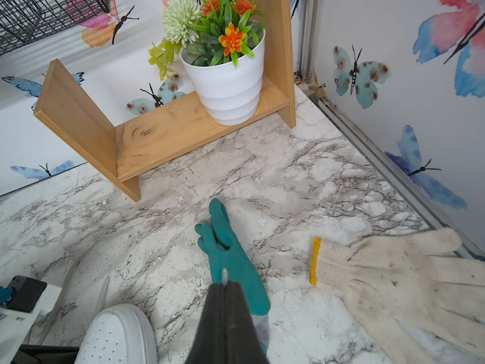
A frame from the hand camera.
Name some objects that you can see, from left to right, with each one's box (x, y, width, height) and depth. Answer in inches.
- white perforated shoe: [75, 304, 83, 60]; 10.1 in
- wooden shelf: [115, 77, 174, 104]; 15.7 in
- potted artificial flower: [149, 0, 117, 126]; 10.7 in
- teal rubber glove: [195, 198, 75, 155]; 11.9 in

